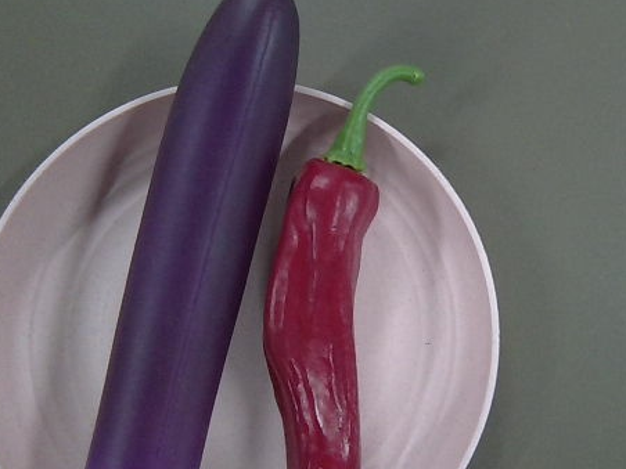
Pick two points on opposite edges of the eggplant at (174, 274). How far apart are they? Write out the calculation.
True size ≈ 3.8 cm
Edge pixels: (131, 264), (243, 291)
Apparent size = √((243 - 131)² + (291 - 264)²) = 115 px
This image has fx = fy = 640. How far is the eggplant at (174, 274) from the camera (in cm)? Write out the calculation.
Depth = focal length · true size / apparent size = 640 · 3.8 / 115 = 21.1 cm
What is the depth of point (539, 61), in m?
0.29
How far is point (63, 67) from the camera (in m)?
0.28
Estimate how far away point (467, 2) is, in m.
0.29
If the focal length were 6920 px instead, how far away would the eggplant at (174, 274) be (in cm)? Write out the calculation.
Depth = focal length · true size / apparent size = 6920 · 3.8 / 115 = 228.7 cm
